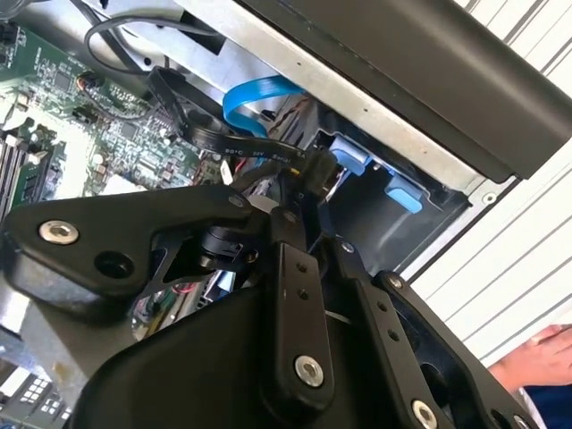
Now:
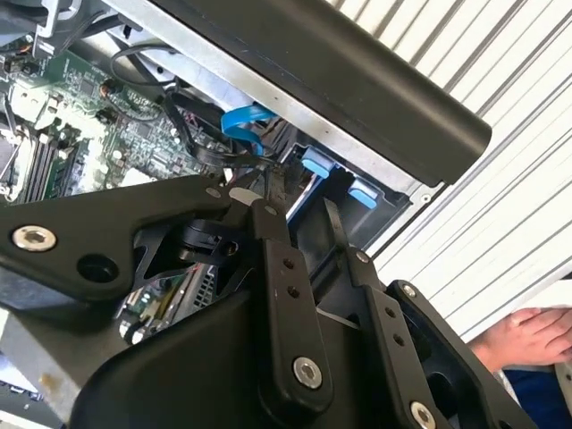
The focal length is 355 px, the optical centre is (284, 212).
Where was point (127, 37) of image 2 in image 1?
[104, 6]
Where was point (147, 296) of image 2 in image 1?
[133, 320]
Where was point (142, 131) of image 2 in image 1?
[127, 132]
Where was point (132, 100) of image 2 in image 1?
[115, 96]
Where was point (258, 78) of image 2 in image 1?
[276, 35]
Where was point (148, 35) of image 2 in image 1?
[131, 4]
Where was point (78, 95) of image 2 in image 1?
[52, 90]
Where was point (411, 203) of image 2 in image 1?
[470, 204]
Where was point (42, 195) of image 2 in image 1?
[9, 206]
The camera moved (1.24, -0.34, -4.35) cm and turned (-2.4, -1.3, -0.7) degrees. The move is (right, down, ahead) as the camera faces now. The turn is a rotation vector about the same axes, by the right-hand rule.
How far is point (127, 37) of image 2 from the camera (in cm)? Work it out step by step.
Match in image 1: (104, 6)
Lens distortion: small
With the camera's turn undone = (104, 6) rotated by (2.4, 1.3, 0.7) degrees = (112, -14)
Parallax in y = -14 - 37 = -51 px
Pixels from centre = -14 - 212 = -226 px
Depth = (focal length * move down - pixels from centre * move ahead) / parallax = (355 * (-0.34) - (-226) * (-4.35)) / (-51) = (-120.7 - 983.1) / (-51) = -1103.8 / (-51) = 21.6 cm
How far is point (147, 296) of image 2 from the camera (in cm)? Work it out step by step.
Match in image 1: (133, 320)
Lens distortion: small
With the camera's turn undone = (133, 320) rotated by (2.4, 1.3, 0.7) degrees = (143, 301)
Parallax in y = 301 - 296 = 5 px, too small to triangulate
Depth ~ 43.6 cm
